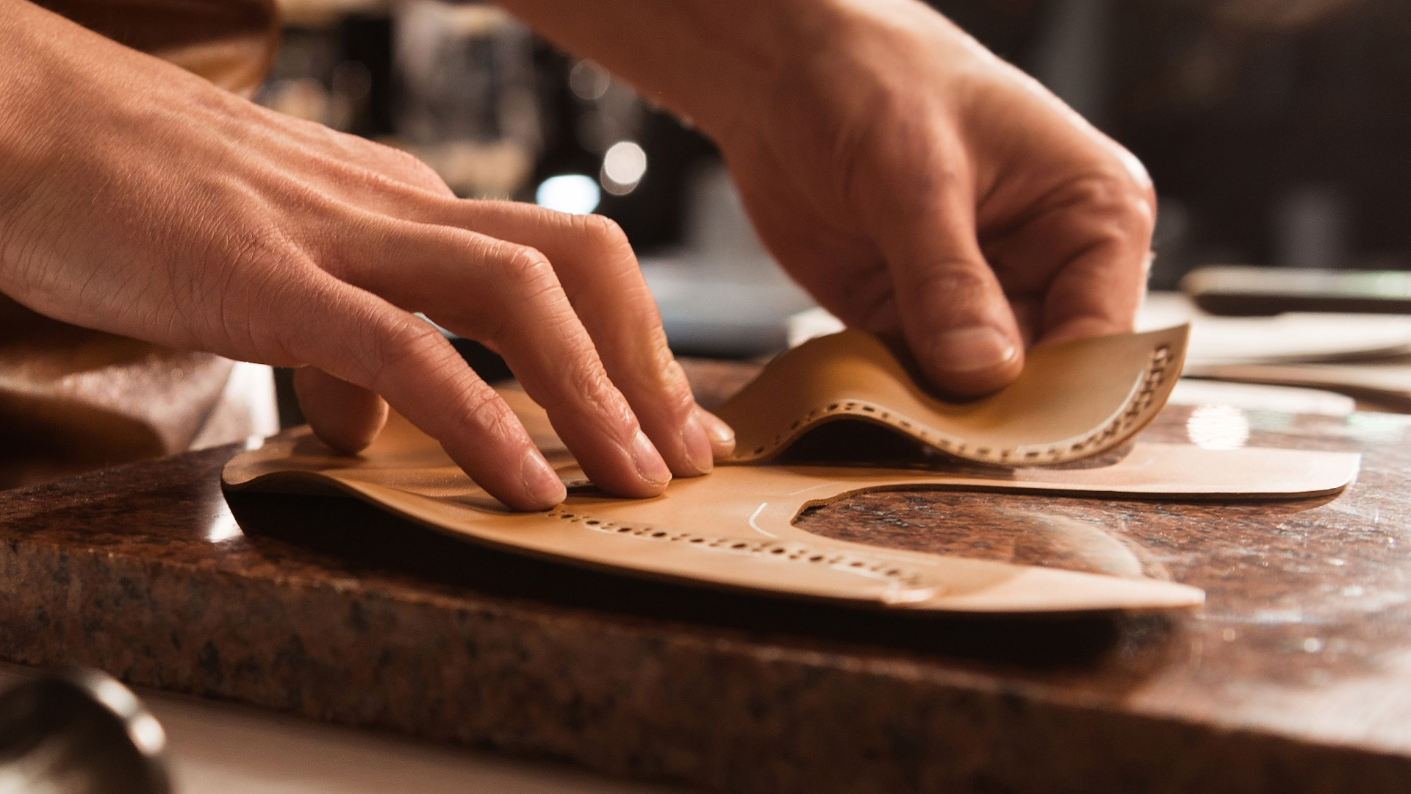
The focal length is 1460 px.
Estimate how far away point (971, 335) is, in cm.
46.0
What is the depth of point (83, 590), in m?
0.329
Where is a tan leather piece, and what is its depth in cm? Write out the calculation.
Pixel: (765, 509)
Opposite edges: (231, 484), (1340, 484)
Size in the image = 1340 - 231 = 1109 px
Physical size ≈ 26.0 cm
Depth = focal length × physical size / size in the image = 1460 × 26.0 / 1109 = 34.2 cm
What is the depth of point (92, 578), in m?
0.328
